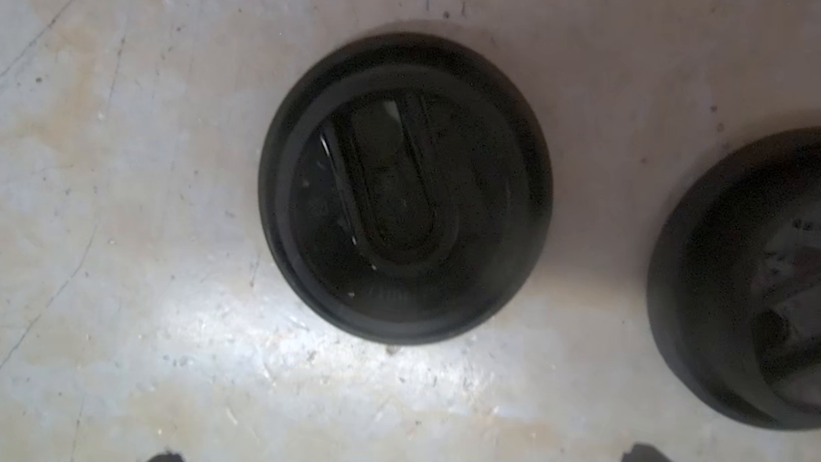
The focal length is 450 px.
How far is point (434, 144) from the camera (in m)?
0.127
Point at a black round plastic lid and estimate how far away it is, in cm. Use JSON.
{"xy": [406, 172], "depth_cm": 13.1}
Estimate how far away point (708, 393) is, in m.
0.144
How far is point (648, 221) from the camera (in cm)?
14.4
